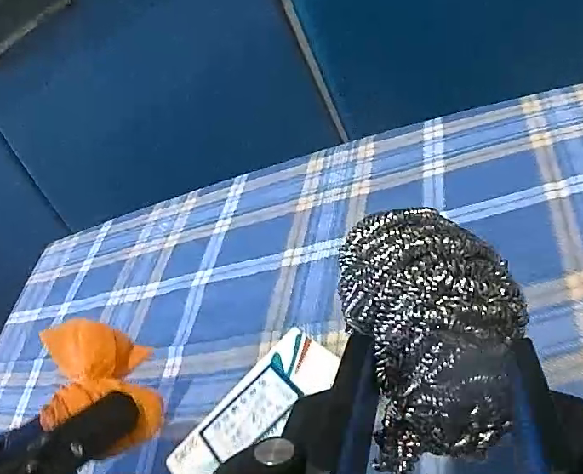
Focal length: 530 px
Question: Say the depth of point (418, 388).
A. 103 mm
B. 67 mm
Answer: A

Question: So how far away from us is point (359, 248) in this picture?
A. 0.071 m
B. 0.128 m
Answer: B

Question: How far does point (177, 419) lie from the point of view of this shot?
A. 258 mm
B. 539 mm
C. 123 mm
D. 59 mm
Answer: A

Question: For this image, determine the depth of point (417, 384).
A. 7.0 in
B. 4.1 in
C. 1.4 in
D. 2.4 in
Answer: B

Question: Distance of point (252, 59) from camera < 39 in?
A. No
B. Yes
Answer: B

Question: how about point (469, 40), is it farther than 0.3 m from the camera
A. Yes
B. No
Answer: A

